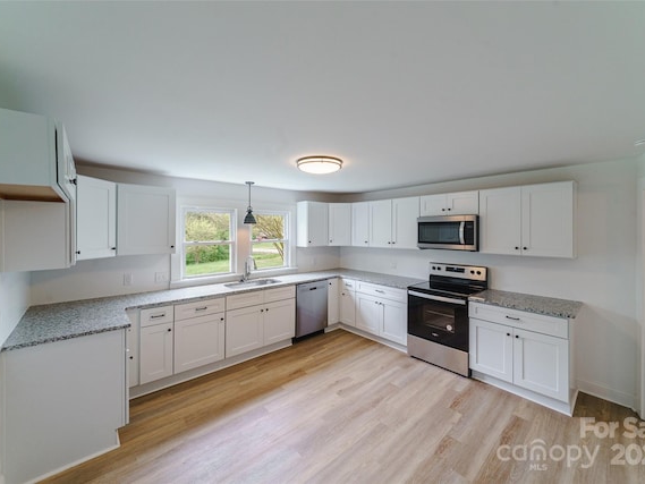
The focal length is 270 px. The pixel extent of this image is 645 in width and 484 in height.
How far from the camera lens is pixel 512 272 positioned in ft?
10.1

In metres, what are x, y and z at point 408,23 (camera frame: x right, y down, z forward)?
(0.29, -0.73, 0.88)

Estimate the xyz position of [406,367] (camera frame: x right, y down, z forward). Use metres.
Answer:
(1.01, 1.50, 3.17)

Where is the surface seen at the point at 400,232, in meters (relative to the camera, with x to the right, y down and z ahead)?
(1.16, -0.13, 3.89)

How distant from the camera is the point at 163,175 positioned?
11.0ft

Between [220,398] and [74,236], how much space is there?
1.89m

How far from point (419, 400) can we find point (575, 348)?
1.72 meters

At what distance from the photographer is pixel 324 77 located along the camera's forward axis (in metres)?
1.22

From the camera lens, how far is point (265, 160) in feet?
8.54

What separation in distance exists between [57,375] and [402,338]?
131 inches

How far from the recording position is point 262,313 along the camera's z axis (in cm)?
354

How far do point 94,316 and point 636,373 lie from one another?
4818mm

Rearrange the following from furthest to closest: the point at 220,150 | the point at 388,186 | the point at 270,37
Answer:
the point at 388,186 > the point at 220,150 > the point at 270,37

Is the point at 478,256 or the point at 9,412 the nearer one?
the point at 9,412

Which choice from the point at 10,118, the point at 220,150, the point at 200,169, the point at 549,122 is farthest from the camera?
the point at 200,169

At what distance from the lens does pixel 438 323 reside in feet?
10.4

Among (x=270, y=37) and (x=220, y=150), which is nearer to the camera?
(x=270, y=37)

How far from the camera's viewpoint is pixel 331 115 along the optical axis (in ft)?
5.26

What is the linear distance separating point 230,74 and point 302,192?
350 centimetres

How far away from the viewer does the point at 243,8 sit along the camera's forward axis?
2.80 feet

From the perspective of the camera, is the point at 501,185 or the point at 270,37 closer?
the point at 270,37

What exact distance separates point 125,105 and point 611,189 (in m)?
4.00

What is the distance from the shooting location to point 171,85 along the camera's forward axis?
1328 mm
